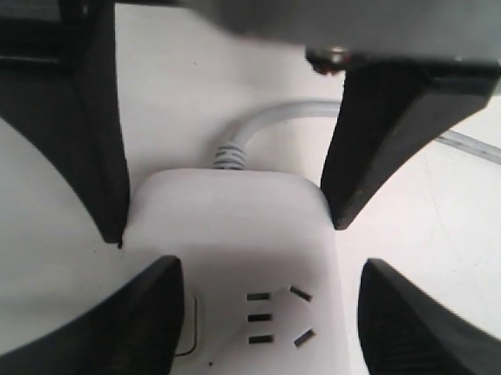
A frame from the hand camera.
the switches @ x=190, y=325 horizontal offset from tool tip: Left 24 millimeters.
